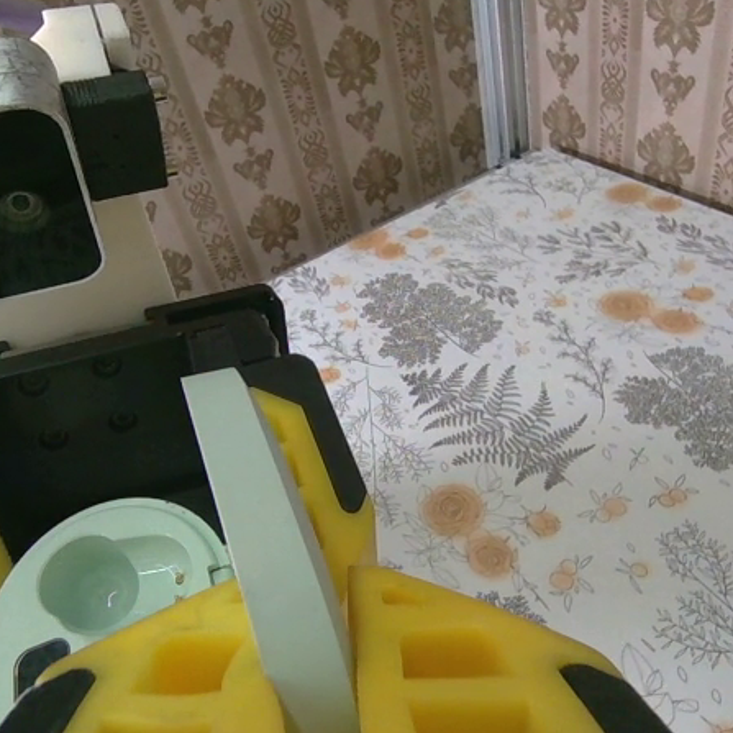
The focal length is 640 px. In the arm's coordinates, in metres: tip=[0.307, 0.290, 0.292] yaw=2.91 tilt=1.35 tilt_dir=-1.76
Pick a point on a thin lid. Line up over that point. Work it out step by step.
Thin lid: pixel (263, 533)
Where the gripper would land: (326, 596)
Gap right in the picture: about 0.000 m
Gap up in the picture: about -0.010 m (measured in the arm's xy plane; from this camera angle, the point appears above the landing spot)
Picture right, in the arm's axes = (cos(yaw), sin(yaw)) = (cos(2.91), sin(2.91)) = (-0.973, 0.230)
Picture up, in the arm's axes = (-sin(yaw), cos(yaw)) = (-0.230, -0.973)
Move = gap right * picture right + gap up * picture up = 0.000 * (-0.973, 0.230) + (-0.010) * (-0.230, -0.973) = (0.002, 0.010) m
Goal = tip + move = (0.307, 0.290) + (0.002, 0.010) = (0.309, 0.300) m
Distance to move = sqrt(0.002^2 + 0.010^2) = 0.010 m
Lined up before moving (within 0.02 m)? 0.010 < 0.02, so yes
